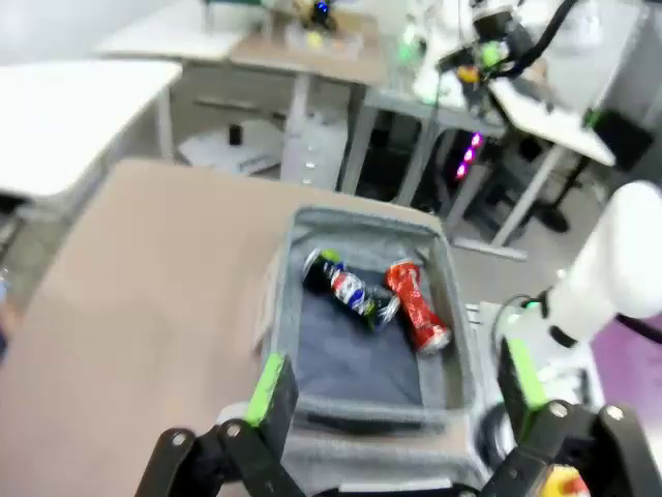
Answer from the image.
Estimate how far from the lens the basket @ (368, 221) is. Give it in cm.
52.3cm.
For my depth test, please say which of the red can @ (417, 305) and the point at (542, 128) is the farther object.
The point at (542, 128).
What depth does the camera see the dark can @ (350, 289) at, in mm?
460mm.
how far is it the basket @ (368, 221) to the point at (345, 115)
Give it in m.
1.399m.
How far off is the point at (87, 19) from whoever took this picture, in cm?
134.7cm.
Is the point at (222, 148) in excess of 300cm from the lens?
No.
